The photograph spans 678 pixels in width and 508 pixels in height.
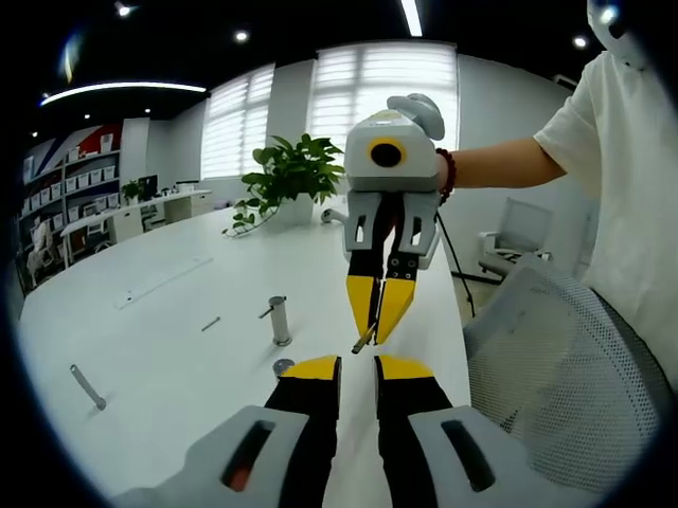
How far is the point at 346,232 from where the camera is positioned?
183 millimetres

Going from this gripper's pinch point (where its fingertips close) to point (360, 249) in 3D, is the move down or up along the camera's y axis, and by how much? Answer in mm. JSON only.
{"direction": "up", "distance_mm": 65}

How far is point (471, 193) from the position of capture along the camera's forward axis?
2035 millimetres

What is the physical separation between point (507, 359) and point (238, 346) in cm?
34.8

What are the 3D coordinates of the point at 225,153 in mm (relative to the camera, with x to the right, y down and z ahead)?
(-2110, -1702, 2924)

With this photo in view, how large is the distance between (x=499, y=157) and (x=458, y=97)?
92.84 inches

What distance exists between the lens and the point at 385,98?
203.8 centimetres

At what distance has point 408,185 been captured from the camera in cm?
17.3

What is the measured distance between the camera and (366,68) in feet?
6.40

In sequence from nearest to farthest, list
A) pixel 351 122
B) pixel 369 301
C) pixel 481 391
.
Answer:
pixel 369 301
pixel 481 391
pixel 351 122

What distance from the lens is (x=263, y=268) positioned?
1.540ft

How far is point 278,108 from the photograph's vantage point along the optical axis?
238.1 centimetres

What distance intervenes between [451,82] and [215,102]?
3796 millimetres

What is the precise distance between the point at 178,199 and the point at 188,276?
3192 millimetres

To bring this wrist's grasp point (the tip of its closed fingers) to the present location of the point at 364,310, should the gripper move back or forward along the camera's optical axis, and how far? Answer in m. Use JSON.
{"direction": "forward", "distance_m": 0.034}

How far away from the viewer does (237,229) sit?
740 millimetres

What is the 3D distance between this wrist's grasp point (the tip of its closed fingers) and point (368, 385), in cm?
13.1

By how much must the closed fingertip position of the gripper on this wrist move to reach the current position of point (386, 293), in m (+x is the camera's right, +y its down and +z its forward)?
(0.018, -0.035, 0.034)

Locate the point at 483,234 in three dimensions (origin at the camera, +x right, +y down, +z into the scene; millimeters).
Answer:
(1060, -197, 1623)

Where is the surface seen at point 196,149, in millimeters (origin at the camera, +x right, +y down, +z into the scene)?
(-2978, -2047, 3076)

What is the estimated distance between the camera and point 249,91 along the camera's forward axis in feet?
8.13

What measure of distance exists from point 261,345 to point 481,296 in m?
2.19

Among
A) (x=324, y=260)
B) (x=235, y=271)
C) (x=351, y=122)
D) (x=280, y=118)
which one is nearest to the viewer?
(x=235, y=271)

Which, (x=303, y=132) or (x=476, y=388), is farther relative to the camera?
(x=303, y=132)

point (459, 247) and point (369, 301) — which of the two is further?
point (459, 247)

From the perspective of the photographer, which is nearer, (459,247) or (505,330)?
(505,330)

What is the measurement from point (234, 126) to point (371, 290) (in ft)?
12.59
